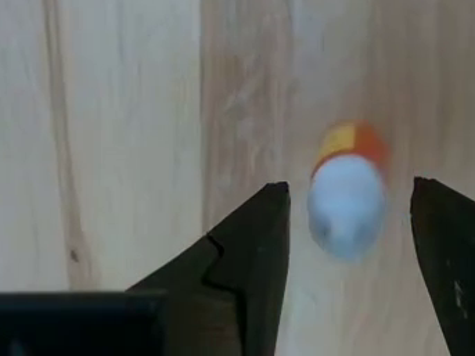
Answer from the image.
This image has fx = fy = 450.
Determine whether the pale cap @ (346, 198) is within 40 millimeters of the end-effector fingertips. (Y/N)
Y
